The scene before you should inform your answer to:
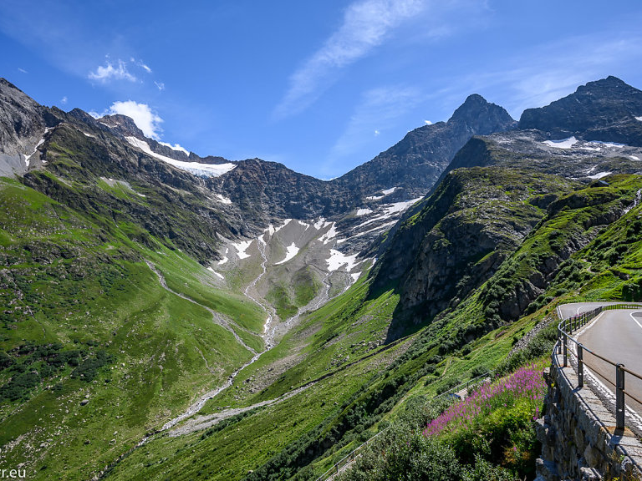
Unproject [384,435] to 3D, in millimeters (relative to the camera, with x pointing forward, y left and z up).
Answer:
(17560, -3392, -10485)

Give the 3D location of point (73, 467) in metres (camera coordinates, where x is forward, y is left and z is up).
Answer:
(63.49, 49.32, -45.27)

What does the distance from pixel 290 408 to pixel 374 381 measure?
1780 cm

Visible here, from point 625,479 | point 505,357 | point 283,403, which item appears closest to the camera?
point 625,479

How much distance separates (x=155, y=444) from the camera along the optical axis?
6906 cm

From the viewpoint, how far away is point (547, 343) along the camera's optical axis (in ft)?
58.6

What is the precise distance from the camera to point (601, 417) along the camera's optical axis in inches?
296

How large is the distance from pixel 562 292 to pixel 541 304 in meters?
2.84

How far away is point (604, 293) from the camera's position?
3428cm

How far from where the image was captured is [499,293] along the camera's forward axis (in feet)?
164

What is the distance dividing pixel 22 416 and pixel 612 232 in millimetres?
125310

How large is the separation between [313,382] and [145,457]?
3671cm

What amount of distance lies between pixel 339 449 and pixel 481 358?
1613cm

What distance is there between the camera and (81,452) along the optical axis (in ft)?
222

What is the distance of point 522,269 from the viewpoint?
53703mm

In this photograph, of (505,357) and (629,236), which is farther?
(629,236)

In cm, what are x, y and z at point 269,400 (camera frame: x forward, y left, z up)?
(7927, 1273, -3921)

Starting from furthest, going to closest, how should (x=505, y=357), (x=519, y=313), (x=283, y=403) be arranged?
(x=283, y=403), (x=519, y=313), (x=505, y=357)

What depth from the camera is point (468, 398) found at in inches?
722

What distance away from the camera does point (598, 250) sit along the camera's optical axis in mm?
50784

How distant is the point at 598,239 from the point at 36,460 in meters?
114

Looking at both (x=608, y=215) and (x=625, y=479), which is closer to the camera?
(x=625, y=479)

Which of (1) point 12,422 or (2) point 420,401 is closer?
(2) point 420,401
